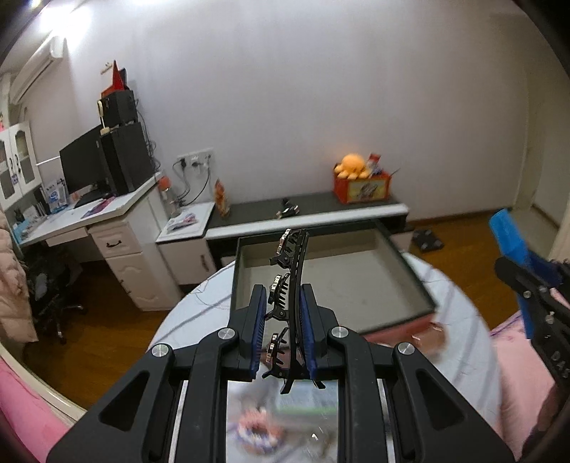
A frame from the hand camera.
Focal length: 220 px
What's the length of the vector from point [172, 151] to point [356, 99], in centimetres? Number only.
119.7
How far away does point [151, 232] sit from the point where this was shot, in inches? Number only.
41.7
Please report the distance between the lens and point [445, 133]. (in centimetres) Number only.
121.8
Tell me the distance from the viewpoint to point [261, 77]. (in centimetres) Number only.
101.7
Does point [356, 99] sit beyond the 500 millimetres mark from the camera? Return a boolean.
True
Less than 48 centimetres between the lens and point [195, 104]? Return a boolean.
False
